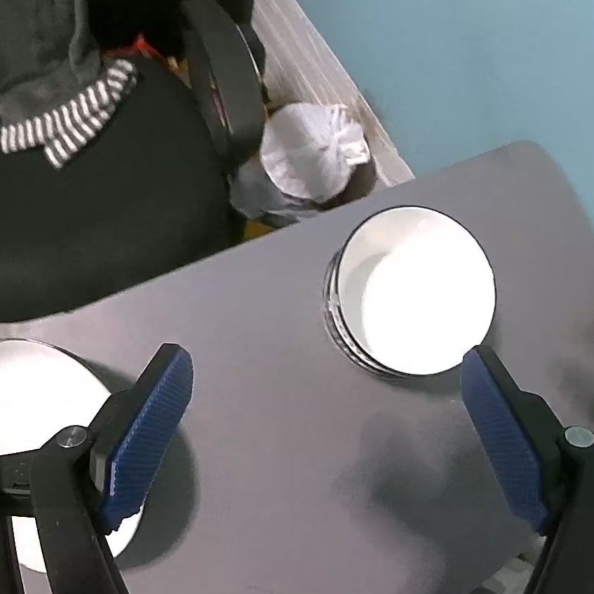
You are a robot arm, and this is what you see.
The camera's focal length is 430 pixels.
[request] Would a small pan to the right move the striped cloth seen at (64, 130) closer to the edge of the picture?
[reply] yes
[request] Is the striped cloth seen at (64, 130) most distant from the left or right edge of the photo?
[reply] right
